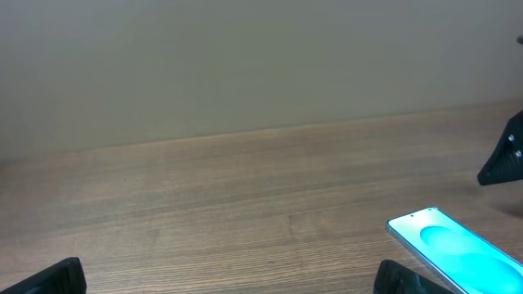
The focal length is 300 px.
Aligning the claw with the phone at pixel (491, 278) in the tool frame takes 9.1 inches to the right and 5.4 inches down.
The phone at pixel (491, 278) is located 11.7 inches from the end effector's fingertips.
